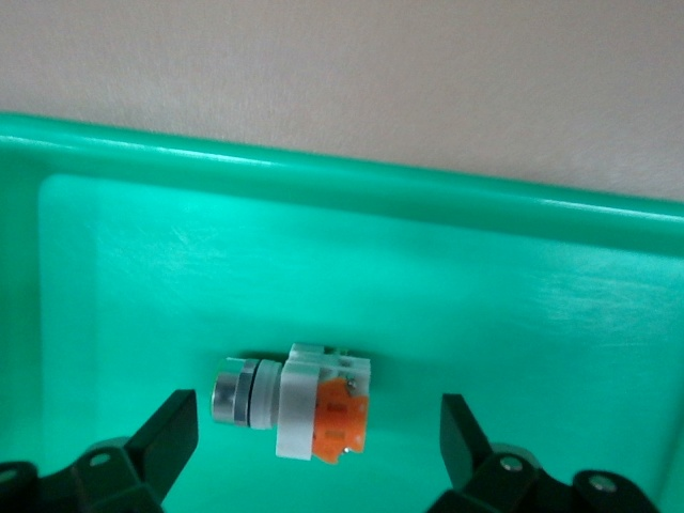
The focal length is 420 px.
Operator: How distant is the green tray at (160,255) from the gripper fingertips? [mm] Roughly is fine. Leave out the unit.
Robot: 95
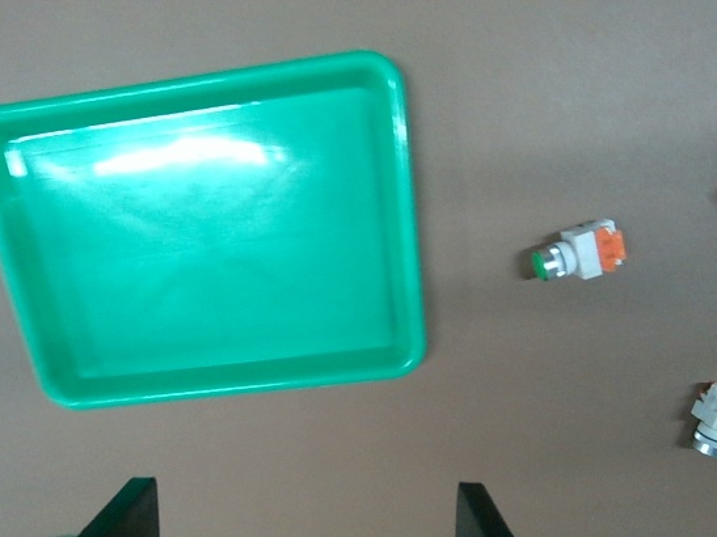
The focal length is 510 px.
Operator: How distant is the green tray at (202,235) from the gripper fingertips? [mm] Roughly is fine. Leave out the unit.
Robot: 306
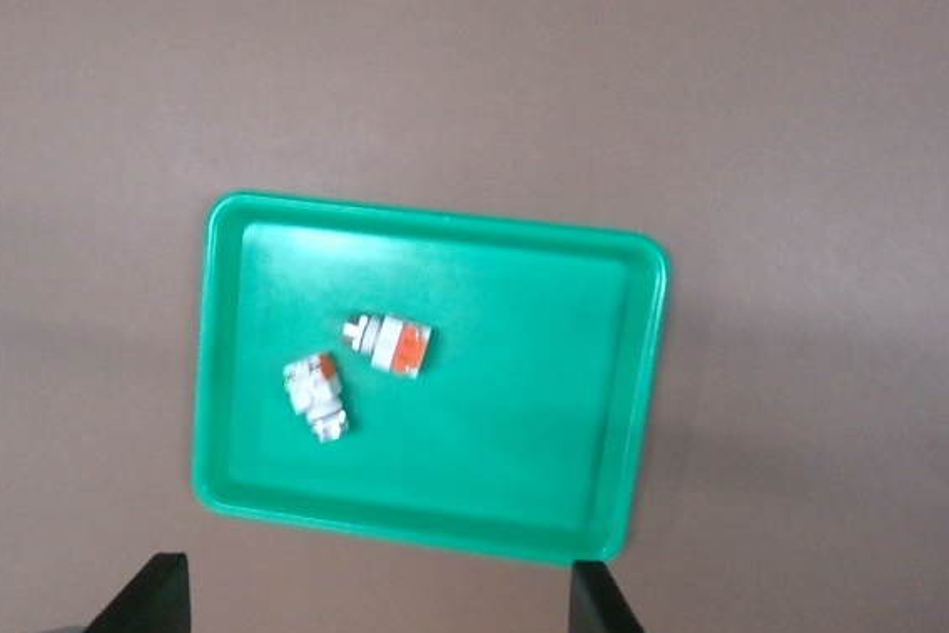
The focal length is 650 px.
Operator: How distant is the green tray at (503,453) from the gripper fingertips? [mm] Roughly is fine. Leave out the unit.
Robot: 352
